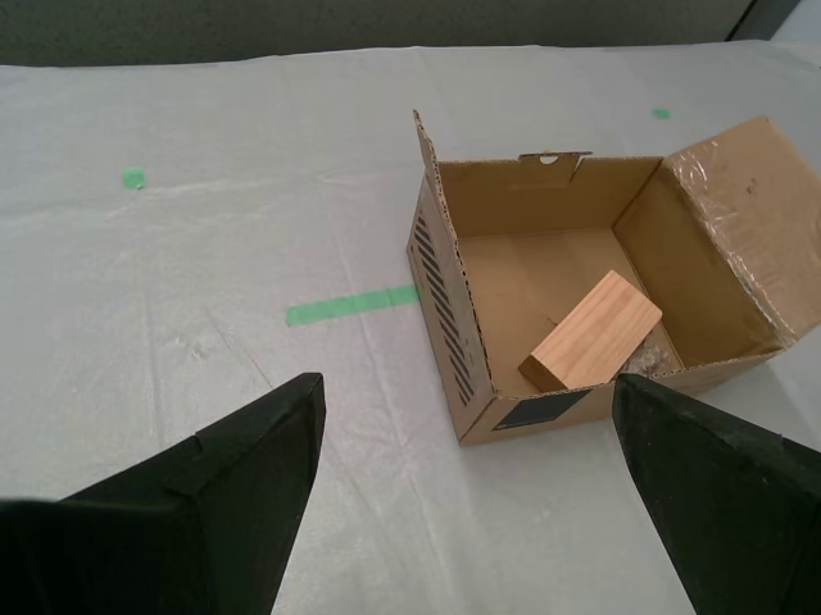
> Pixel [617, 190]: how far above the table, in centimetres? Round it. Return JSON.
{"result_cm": 7}
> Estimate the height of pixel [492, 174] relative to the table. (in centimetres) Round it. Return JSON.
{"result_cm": 9}
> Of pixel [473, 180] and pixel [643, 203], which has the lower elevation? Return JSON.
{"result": "pixel [643, 203]"}
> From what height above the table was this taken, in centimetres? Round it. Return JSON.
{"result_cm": 39}
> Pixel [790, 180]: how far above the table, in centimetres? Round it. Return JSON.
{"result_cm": 16}
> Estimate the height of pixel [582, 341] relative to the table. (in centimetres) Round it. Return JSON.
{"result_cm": 4}
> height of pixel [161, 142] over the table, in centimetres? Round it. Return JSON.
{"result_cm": 0}
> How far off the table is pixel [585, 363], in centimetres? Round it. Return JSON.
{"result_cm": 4}
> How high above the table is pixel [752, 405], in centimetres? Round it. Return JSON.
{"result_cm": 0}
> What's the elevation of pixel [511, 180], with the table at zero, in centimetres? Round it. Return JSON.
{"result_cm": 9}
